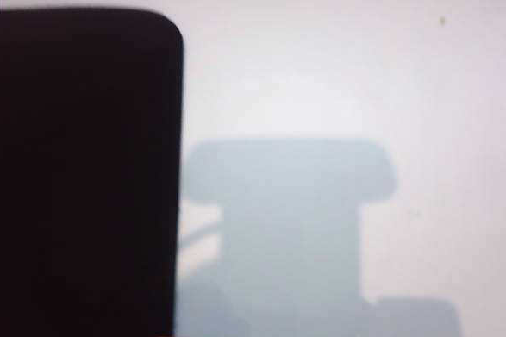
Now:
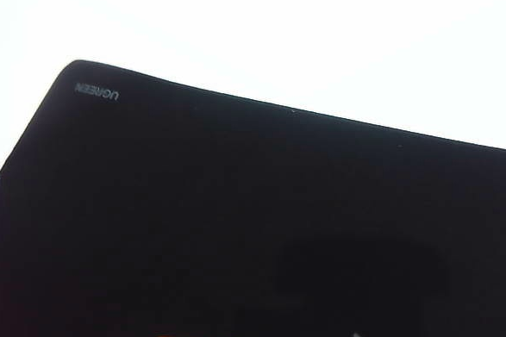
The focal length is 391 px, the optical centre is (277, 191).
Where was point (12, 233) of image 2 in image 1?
out of view
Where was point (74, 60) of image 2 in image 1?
out of view
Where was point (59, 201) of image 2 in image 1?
out of view
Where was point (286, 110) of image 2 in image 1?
out of view
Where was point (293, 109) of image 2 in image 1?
out of view
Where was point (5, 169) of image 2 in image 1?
out of view
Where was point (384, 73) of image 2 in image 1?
out of view
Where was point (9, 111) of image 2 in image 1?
out of view
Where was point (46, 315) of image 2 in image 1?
out of view
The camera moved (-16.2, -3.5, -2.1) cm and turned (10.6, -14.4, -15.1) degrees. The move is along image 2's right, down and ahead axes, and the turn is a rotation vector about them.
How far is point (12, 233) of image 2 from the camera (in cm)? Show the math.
In image 1: out of view, so can't triangulate
Depth by eye ~ 24.6 cm
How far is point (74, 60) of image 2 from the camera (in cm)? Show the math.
In image 1: out of view, so can't triangulate
Depth by eye ~ 29.3 cm
